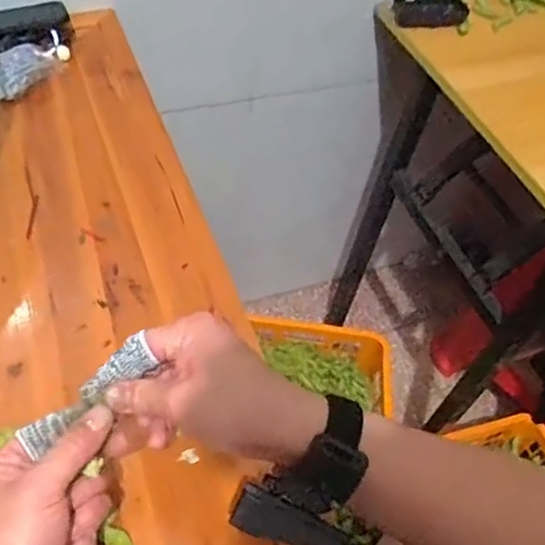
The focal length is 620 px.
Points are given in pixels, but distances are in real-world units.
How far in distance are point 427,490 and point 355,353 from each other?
0.845 m

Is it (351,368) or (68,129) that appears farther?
(351,368)

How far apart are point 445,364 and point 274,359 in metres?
0.441

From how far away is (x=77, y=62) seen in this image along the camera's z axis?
2.410 feet

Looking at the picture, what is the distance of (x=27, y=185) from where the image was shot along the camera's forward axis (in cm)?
60.5

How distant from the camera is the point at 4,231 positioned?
22.29 inches

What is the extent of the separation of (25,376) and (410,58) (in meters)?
0.724

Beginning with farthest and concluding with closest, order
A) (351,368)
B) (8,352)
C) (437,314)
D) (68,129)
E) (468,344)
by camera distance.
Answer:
(437,314) > (468,344) > (351,368) > (68,129) > (8,352)

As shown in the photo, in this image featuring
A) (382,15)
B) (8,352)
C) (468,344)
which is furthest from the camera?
(468,344)

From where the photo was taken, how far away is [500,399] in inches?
52.01

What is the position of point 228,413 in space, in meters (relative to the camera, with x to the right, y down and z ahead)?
(-0.025, 0.079, 0.347)

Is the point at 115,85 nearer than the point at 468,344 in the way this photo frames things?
Yes

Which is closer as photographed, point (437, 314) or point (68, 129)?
point (68, 129)

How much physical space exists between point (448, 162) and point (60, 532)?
838mm

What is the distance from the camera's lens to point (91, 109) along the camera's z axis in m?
0.687

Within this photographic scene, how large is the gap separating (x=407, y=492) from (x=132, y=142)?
456mm

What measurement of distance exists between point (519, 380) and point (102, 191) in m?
0.951

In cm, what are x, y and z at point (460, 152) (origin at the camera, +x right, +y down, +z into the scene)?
(29.6, -18.8, 97.8)

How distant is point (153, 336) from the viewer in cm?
37.7

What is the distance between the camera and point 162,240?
0.577m

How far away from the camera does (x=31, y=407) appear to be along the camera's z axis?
46.5cm

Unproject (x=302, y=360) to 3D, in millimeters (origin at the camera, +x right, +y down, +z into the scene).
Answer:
(56, 166, 1171)

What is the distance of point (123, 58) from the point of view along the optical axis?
2.477ft
